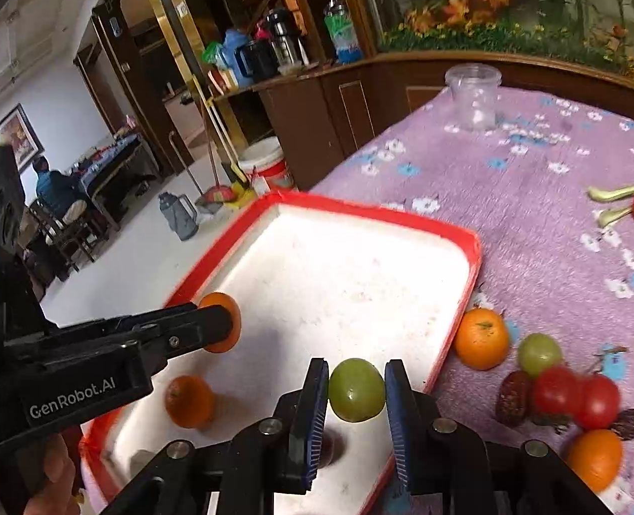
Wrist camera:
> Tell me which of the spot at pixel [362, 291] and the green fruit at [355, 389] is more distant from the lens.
The spot at pixel [362, 291] lies farther out.
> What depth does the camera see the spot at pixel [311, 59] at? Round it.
Its depth is about 139 cm.
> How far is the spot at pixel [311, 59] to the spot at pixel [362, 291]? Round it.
It comes to 159 cm.
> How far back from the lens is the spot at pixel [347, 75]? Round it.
Estimated at 120 cm.
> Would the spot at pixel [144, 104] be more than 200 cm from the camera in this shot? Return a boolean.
true
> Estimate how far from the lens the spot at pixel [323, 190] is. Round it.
I'd say 34 cm.
